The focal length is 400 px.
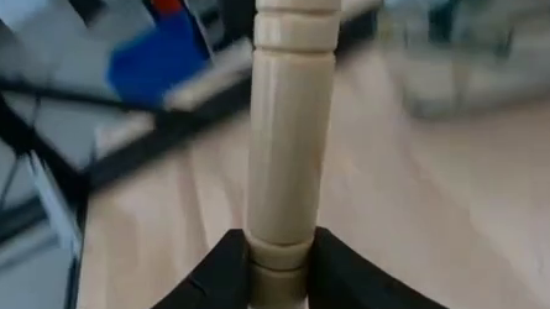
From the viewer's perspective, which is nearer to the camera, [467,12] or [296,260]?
[296,260]

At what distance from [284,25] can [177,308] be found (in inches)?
2.21

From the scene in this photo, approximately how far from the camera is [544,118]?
1.224ft

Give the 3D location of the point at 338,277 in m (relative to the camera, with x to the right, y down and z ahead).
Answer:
(0.012, 0.023, 0.076)

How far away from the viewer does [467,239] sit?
12.81 inches

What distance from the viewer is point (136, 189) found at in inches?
21.20

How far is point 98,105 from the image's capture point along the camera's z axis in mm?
528

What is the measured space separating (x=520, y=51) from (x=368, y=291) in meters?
0.368

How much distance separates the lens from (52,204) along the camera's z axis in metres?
0.525

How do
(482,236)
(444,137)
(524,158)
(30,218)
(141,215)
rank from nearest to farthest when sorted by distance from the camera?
(482,236) < (524,158) < (444,137) < (141,215) < (30,218)

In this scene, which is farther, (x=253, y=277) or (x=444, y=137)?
(x=444, y=137)

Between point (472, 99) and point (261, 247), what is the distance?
0.370 metres

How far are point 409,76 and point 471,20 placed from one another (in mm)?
67

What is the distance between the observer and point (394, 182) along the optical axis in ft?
1.269

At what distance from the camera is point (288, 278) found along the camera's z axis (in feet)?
0.306

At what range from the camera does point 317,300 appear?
0.288ft

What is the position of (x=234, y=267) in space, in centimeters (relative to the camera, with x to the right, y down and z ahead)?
(-0.8, 2.3, 7.8)

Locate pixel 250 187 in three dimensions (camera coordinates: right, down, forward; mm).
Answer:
(-6, 8, 94)

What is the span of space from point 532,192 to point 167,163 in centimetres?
41.5

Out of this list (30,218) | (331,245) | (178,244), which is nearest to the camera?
(331,245)

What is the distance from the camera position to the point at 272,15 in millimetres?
81
